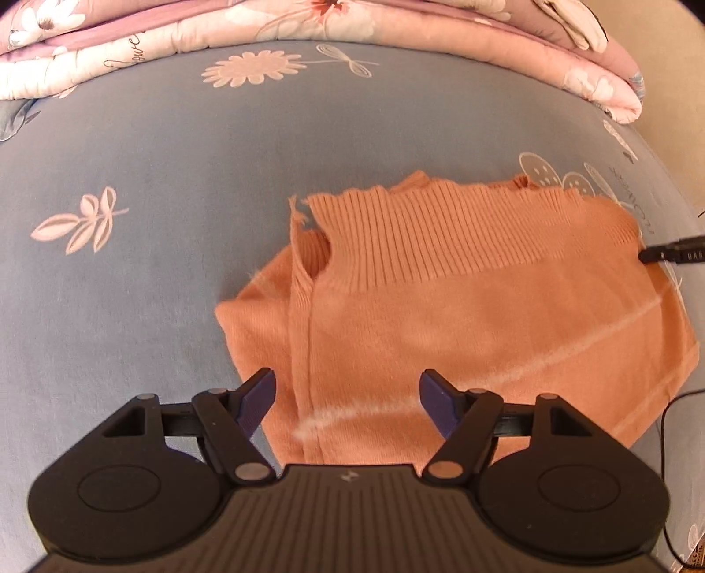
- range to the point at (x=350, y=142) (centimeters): 31.0
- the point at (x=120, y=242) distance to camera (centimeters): 22.9
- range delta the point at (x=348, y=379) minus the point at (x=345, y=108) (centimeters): -15.4
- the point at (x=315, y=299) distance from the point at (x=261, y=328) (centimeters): 3.7
